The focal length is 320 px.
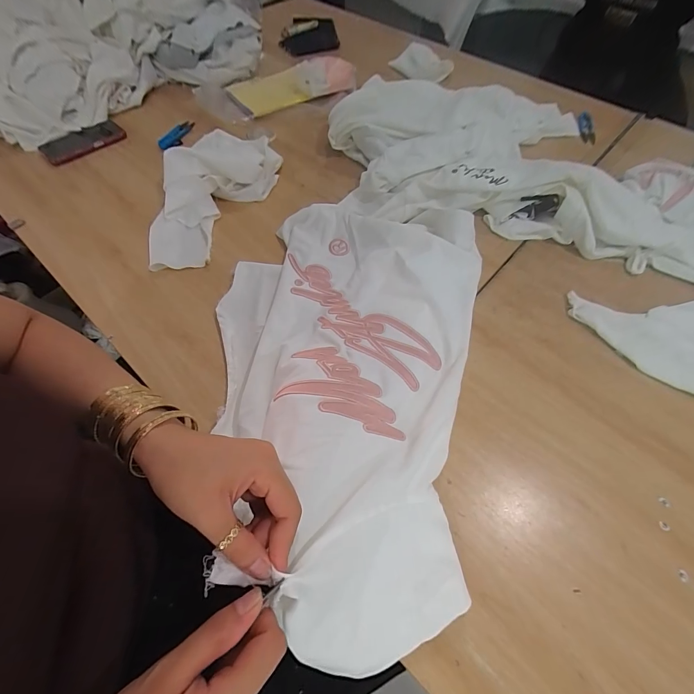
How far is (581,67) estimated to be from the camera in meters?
1.014

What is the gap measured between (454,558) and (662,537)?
0.241 m

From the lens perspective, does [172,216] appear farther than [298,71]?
No

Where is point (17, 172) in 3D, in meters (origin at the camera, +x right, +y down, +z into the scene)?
(-0.694, -0.367, 0.669)

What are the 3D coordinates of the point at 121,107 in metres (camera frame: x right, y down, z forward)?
(-0.560, -0.597, 0.790)

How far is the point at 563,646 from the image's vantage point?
29.8 centimetres

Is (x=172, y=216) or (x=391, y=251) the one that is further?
(x=172, y=216)

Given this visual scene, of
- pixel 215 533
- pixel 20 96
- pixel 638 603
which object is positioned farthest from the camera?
pixel 20 96

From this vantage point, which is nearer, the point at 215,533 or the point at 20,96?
the point at 215,533

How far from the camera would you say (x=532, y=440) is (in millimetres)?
393

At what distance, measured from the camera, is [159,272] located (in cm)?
52.5

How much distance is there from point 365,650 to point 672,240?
70.7cm

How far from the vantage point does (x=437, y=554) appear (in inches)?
11.81

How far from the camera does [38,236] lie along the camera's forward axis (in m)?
0.569

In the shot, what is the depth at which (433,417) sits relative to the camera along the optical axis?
36.7 cm

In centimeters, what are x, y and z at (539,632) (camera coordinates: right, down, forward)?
(18.3, 27.2, 30.3)

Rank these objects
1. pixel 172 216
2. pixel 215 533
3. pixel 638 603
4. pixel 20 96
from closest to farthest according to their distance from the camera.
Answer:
pixel 215 533
pixel 638 603
pixel 172 216
pixel 20 96

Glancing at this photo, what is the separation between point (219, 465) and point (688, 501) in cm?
50.2

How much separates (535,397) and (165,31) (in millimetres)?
1229

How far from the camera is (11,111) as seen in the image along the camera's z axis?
69.2 cm

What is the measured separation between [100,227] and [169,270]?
0.622 feet

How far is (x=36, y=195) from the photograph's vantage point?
0.631 m

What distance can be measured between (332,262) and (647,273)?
51.1 cm
